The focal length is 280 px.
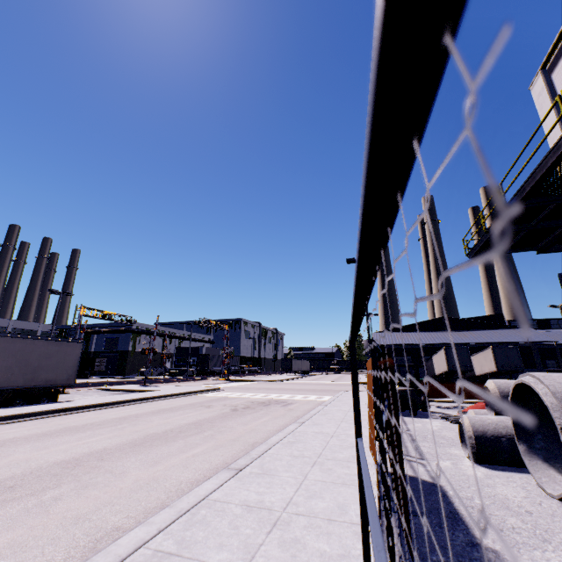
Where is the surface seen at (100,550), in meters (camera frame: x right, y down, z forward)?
(-2.17, 3.24, 3.38)

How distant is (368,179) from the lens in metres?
0.27

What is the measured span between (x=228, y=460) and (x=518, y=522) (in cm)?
552

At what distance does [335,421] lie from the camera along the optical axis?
10430 mm

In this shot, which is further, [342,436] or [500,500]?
[342,436]

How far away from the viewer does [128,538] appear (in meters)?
3.23

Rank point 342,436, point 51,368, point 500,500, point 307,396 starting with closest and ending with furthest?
point 500,500
point 342,436
point 51,368
point 307,396

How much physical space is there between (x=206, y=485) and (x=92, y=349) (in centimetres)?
6825

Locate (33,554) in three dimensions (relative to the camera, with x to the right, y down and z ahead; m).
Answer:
(-3.00, 3.32, 3.41)

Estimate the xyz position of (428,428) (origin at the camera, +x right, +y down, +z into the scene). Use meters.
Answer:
(5.23, 5.23, 9.99)

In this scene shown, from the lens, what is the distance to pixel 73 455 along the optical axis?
7191mm

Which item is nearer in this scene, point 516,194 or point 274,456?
point 274,456

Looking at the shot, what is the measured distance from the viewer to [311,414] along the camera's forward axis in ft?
38.8

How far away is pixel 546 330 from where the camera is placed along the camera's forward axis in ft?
163

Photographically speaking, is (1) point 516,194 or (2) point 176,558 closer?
(2) point 176,558

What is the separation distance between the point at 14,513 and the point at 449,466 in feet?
26.2

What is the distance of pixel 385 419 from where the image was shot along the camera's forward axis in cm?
258

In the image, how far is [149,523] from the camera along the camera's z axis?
3539 millimetres

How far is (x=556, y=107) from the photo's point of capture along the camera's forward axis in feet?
39.8

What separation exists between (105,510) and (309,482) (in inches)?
130

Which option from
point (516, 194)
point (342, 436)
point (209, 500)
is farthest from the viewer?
point (516, 194)

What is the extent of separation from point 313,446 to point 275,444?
3.16 ft

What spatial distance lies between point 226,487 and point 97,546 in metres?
1.79
